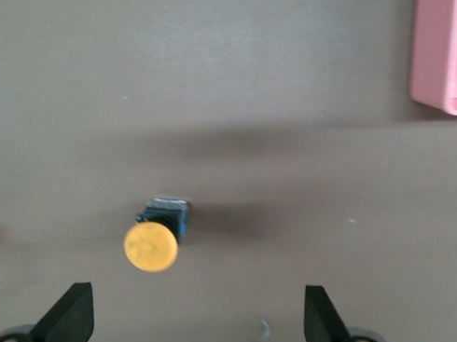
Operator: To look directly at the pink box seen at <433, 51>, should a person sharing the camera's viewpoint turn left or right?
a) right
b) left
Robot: a
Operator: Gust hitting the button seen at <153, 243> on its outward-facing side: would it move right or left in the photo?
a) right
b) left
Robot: a
